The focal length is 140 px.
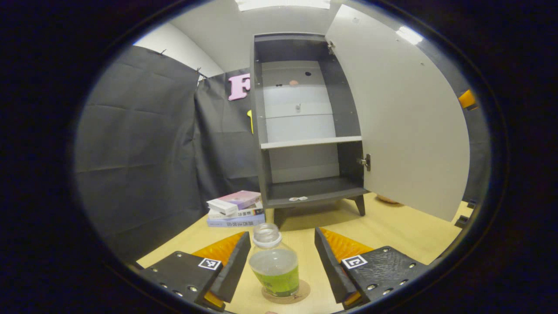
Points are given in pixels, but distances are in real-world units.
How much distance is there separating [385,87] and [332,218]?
52.1 centimetres

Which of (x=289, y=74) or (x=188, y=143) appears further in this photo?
(x=188, y=143)

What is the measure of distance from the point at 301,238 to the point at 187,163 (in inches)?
36.21

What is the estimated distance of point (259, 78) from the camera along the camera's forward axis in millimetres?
511

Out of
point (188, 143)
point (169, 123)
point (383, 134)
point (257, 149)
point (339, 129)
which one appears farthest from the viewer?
point (188, 143)

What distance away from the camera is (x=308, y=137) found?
0.659m

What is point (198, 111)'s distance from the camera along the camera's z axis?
0.993 meters

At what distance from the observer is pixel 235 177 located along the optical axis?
954 mm

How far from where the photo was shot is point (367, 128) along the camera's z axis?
0.346m

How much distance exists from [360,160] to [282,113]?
0.441 metres

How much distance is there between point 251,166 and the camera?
0.966m

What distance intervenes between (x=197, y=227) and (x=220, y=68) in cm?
280.9

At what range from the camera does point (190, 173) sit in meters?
0.864

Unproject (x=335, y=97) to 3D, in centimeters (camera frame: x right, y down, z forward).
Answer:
(26.5, -33.4, 56.2)

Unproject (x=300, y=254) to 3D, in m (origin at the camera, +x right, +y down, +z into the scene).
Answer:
(0.057, 0.287, 0.284)

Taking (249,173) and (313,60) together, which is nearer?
(313,60)

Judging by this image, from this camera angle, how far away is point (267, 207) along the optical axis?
1.320 feet
